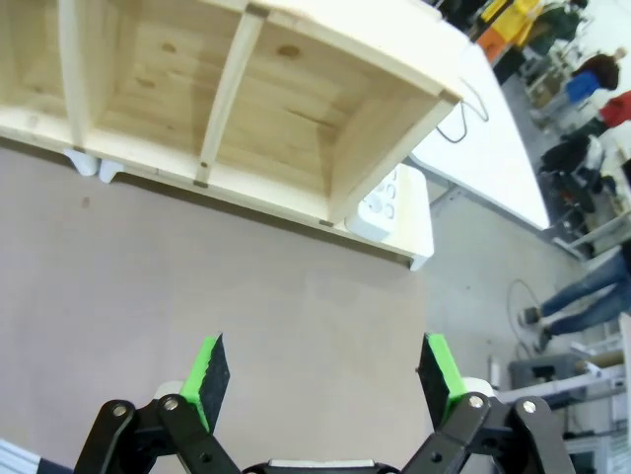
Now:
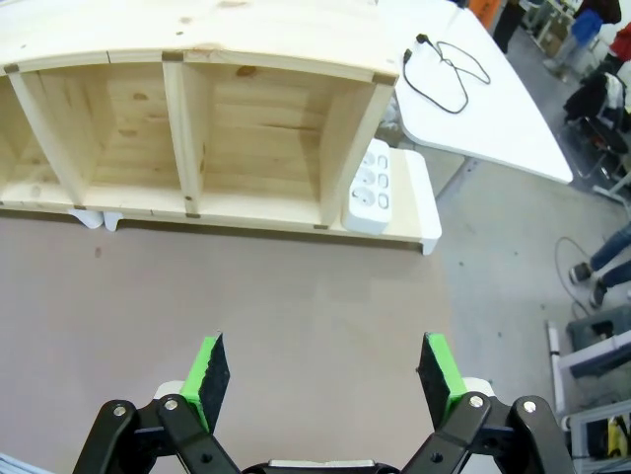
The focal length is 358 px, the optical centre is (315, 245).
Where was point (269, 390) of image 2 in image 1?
[250, 380]
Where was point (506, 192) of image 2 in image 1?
[471, 226]
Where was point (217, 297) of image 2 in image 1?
[208, 274]
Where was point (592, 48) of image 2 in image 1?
[579, 109]
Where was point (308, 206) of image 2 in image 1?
[317, 200]
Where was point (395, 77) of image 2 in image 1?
[459, 99]
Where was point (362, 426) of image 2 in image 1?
[336, 428]
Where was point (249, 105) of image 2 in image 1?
[278, 86]
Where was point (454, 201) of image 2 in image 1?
hidden
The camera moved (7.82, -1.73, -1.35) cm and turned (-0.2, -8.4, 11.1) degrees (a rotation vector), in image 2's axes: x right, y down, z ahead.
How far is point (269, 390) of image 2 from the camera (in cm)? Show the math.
Same point in image 1: (250, 380)
Lens distortion: too large to triangulate
Depth ≈ 46.5 cm
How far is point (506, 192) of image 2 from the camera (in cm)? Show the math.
Same point in image 1: (471, 226)
Lens distortion: too large to triangulate
Depth ≈ 216.7 cm
